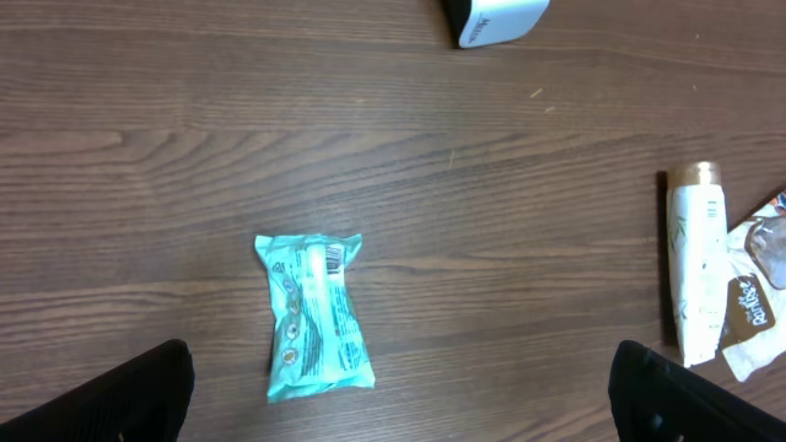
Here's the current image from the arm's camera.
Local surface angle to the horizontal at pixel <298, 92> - 0°
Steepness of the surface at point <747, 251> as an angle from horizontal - 11°
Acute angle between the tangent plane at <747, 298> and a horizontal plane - 13°
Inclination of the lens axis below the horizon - 73°
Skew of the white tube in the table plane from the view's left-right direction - 84°
